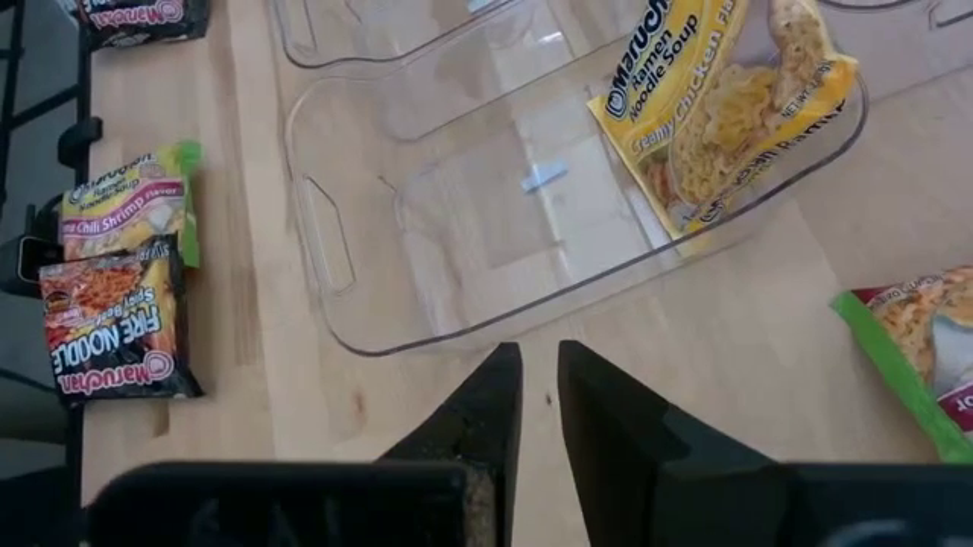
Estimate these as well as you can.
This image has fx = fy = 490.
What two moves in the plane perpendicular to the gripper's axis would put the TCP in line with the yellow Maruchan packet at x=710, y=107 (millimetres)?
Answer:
98 mm right, 50 mm up
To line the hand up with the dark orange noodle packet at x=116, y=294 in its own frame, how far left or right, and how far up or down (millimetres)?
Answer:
294 mm left, 86 mm down
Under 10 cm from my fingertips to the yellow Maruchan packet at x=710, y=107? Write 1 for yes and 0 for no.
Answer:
0
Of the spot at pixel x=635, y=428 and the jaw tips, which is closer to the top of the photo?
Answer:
the jaw tips
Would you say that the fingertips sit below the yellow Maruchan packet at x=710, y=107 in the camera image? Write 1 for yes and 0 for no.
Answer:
1
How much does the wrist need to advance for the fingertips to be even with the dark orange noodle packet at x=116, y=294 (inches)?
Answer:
9.6 in
